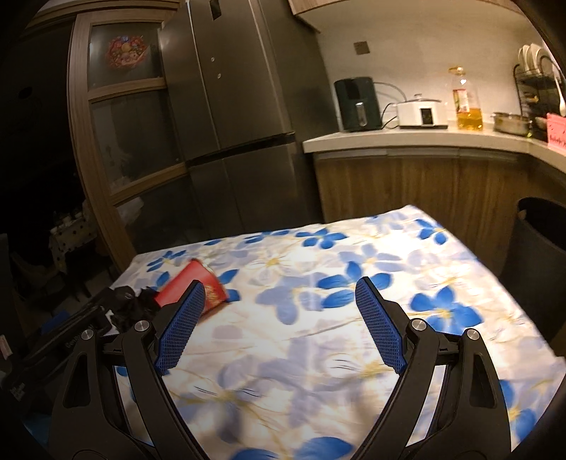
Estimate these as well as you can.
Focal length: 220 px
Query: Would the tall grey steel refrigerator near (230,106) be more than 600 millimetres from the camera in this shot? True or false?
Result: true
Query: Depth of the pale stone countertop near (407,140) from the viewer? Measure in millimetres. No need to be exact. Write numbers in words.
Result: six hundred thirty-four millimetres
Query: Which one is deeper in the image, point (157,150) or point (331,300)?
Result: point (157,150)
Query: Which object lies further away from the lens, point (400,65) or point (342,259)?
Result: point (400,65)
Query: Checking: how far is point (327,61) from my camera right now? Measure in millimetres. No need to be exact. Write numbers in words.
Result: one thousand seventy millimetres
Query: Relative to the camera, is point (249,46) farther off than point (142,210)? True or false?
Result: false
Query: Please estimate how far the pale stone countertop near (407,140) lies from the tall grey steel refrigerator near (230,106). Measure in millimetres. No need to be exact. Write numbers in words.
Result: seven hundred twenty-five millimetres
